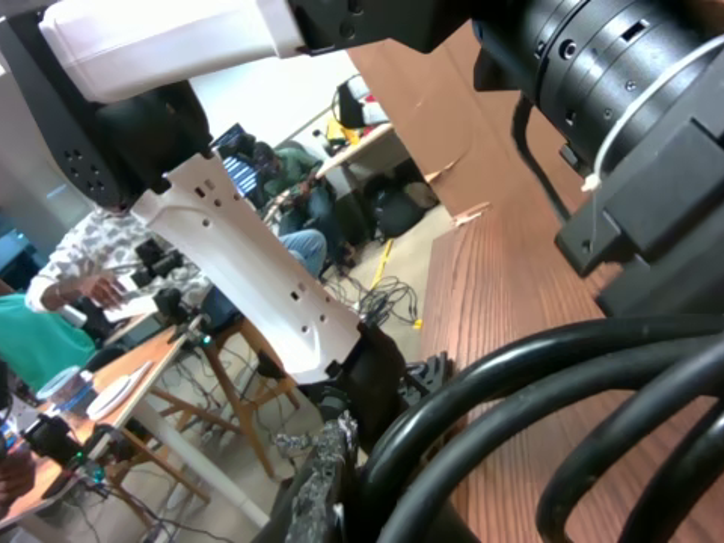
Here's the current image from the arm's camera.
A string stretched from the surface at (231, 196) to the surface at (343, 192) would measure 2.737 meters.
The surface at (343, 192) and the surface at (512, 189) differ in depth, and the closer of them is the surface at (512, 189).
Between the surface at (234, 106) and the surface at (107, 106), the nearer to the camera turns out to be the surface at (107, 106).
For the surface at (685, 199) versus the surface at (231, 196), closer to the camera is the surface at (685, 199).
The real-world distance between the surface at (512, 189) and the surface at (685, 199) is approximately 0.782 meters.
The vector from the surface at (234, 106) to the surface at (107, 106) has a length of 2.950 meters.
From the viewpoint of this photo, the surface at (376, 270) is 2.729 meters away.
